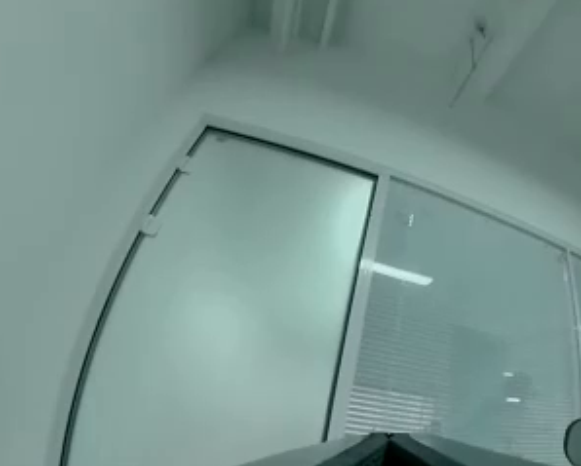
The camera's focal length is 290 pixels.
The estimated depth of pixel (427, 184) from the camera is 143.5 cm.
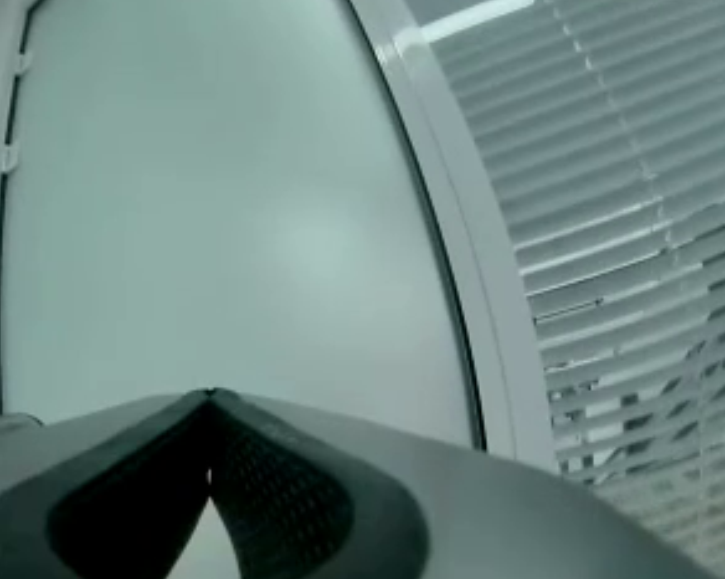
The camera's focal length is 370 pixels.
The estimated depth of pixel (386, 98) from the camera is 40.5 cm.
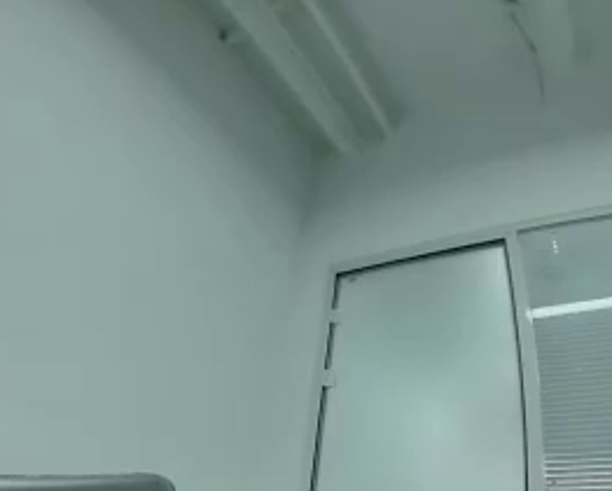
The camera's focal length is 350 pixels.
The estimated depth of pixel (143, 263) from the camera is 134.1 cm.
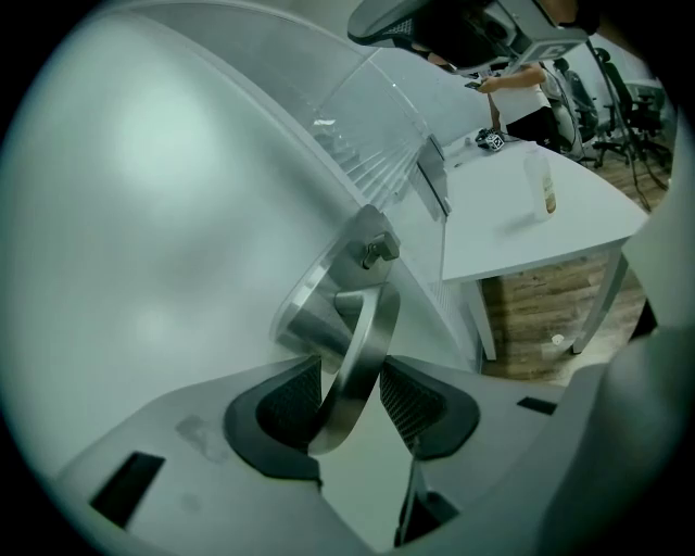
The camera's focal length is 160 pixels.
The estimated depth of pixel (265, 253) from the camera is 17.7 cm.
